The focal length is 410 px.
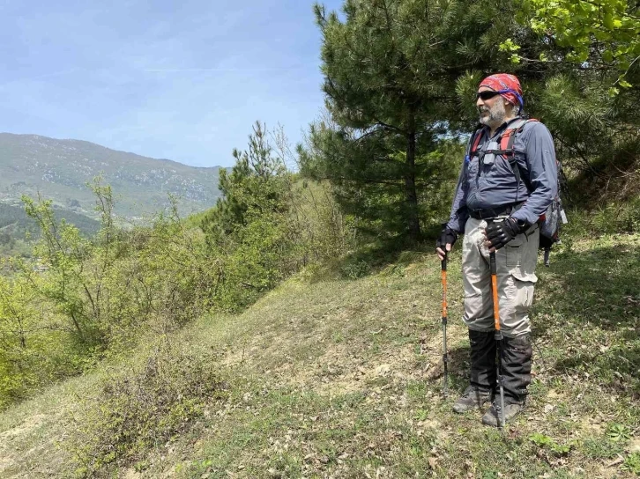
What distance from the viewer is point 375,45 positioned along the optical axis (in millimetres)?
7727

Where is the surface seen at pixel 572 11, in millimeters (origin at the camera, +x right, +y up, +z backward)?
(1953, 1769, -3156)

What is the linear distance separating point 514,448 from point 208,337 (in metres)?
7.25

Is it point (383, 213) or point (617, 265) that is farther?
point (383, 213)

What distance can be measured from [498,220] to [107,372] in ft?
17.4

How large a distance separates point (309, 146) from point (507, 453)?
9.64 meters

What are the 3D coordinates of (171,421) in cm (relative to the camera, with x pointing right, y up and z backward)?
(-174, -213, -477)

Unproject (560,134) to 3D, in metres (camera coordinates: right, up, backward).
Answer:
(3.90, 1.71, -6.62)

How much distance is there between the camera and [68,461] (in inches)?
198

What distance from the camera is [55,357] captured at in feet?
44.1

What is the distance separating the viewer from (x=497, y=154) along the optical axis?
2.84 meters

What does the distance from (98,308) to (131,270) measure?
177 centimetres

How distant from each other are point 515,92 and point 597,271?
3905 millimetres

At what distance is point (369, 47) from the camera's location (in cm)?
780

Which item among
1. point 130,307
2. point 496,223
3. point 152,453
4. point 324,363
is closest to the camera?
point 496,223

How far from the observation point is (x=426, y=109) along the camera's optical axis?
341 inches

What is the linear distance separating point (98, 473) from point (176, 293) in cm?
845

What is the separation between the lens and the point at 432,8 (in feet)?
23.4

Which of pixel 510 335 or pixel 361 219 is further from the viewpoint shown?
pixel 361 219

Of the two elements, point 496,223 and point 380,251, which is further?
point 380,251

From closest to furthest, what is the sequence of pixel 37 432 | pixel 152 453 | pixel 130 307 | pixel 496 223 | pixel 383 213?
pixel 496 223, pixel 152 453, pixel 37 432, pixel 383 213, pixel 130 307

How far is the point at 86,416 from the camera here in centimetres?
513

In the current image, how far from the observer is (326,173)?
10.1m
